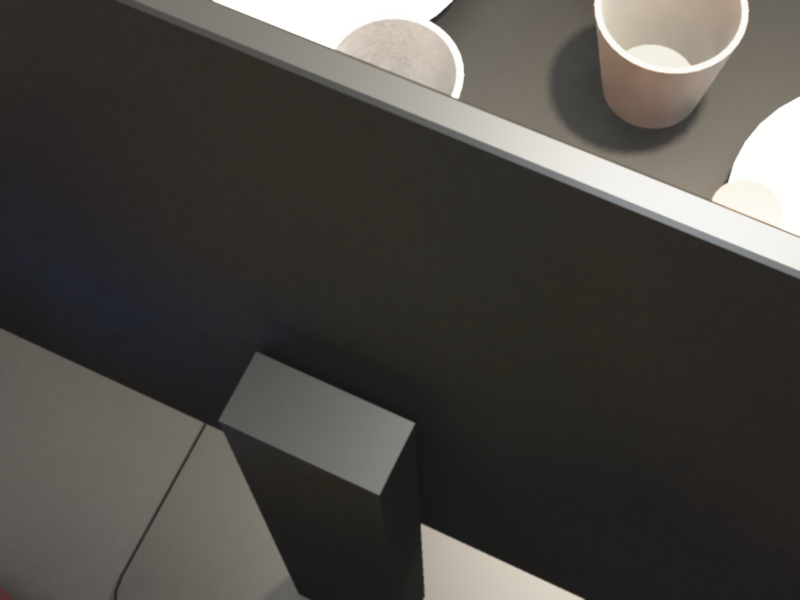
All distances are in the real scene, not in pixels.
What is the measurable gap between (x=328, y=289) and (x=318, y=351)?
2.17 inches

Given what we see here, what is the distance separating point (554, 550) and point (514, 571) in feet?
0.628

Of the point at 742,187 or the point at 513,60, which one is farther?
the point at 513,60

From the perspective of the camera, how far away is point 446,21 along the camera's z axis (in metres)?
0.828

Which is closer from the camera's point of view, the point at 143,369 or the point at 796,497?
the point at 796,497

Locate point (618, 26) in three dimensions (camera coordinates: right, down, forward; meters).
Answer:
(0.119, -0.148, 0.789)

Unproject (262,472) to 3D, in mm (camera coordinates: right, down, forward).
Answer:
(-46, 57, 484)

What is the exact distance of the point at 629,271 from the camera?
11.33 inches

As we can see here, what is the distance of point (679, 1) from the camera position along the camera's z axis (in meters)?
0.781

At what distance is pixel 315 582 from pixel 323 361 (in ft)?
0.755

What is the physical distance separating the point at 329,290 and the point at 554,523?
14.4 centimetres

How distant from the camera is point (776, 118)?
77.7 centimetres

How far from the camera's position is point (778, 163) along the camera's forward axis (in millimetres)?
775

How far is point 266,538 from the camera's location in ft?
2.317

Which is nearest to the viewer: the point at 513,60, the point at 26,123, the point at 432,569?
the point at 26,123

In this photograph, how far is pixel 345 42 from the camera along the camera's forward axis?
719 millimetres

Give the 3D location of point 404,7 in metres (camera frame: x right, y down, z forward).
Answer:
(0.003, -0.164, 0.817)

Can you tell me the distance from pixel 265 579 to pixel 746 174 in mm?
326

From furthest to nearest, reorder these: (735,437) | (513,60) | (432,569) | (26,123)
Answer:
(513,60), (432,569), (26,123), (735,437)

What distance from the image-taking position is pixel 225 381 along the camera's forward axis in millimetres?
512

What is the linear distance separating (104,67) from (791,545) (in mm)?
218

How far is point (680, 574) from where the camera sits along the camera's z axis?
1.521 ft
